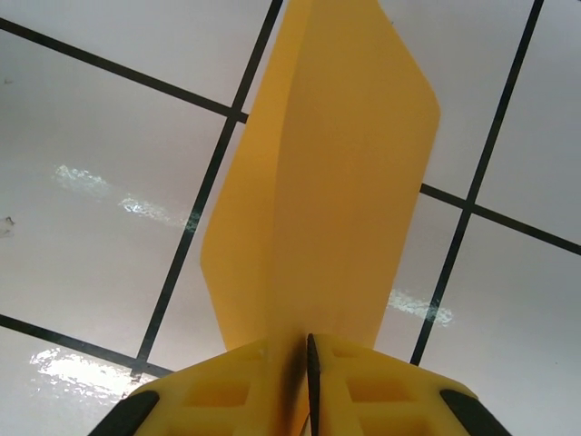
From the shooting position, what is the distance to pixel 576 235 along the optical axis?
0.487ft

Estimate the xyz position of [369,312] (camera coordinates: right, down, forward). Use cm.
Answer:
(3.1, 3.5, 14.0)

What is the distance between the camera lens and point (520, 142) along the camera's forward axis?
146 mm

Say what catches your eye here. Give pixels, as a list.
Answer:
- plane (319, 181)

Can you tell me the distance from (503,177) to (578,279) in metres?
0.054

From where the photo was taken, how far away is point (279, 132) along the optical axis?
0.437ft

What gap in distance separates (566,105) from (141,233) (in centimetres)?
18.0

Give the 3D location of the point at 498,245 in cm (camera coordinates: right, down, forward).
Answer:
(8.5, 1.0, 14.5)

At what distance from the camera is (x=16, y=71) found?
0.423 feet

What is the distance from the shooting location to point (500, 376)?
0.145 meters

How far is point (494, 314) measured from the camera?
0.145 metres

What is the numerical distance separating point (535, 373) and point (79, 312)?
0.594ft

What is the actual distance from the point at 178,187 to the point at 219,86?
1.62 inches

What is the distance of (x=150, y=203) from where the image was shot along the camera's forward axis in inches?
5.23

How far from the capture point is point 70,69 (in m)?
0.131

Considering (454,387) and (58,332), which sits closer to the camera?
(454,387)

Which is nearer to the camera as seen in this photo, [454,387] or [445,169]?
[454,387]
